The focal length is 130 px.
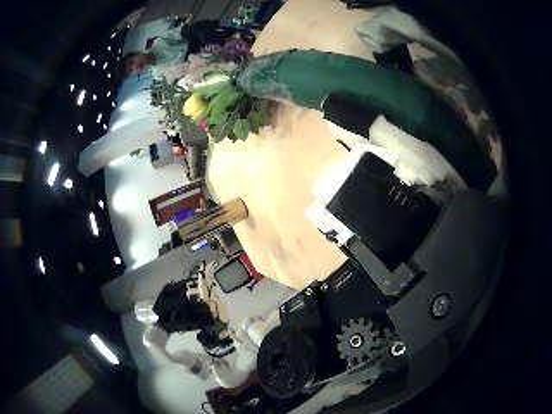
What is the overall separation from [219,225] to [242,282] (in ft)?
6.09

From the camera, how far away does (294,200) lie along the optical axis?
0.32 metres

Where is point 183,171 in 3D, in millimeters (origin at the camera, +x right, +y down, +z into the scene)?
(-2925, -1068, 3706)

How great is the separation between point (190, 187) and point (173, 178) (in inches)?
25.95

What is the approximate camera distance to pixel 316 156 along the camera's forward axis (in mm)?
227

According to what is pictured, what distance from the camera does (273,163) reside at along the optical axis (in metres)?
0.32

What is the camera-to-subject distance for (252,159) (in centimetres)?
38.2

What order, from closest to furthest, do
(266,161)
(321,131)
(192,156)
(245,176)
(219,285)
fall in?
(321,131) < (266,161) < (245,176) < (219,285) < (192,156)

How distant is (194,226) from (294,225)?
1.156 feet

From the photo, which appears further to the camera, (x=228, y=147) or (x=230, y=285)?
(x=230, y=285)

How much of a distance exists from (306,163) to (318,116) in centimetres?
9.1

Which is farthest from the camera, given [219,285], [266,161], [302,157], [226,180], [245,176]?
[219,285]

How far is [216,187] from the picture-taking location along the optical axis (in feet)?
2.56

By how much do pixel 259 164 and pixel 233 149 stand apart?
0.16m

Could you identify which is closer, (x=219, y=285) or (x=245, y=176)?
(x=245, y=176)

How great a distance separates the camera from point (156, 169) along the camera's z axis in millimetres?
3212

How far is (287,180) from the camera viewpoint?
0.31 m

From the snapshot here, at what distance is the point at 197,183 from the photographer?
3876mm

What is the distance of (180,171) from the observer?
3650 millimetres

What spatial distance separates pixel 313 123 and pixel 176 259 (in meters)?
2.78

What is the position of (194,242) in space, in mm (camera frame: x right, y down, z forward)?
(-291, 141, 428)

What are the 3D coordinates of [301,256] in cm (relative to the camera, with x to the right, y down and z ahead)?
(8.7, 16.2, 38.5)

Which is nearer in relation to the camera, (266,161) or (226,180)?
(266,161)
